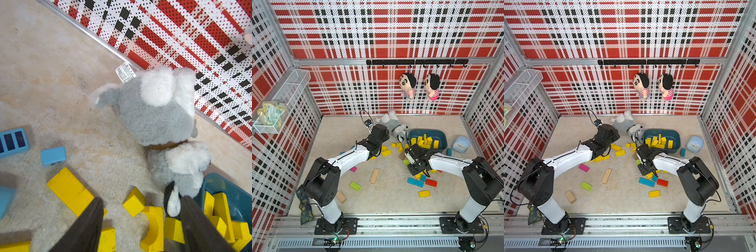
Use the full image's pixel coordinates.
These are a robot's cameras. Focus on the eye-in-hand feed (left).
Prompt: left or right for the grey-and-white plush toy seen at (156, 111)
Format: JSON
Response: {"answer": "right"}

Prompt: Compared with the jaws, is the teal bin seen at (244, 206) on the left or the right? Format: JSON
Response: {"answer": "right"}

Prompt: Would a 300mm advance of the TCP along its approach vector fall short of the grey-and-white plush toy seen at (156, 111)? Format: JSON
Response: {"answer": false}

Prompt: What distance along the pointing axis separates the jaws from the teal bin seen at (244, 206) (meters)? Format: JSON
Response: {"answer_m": 0.180}

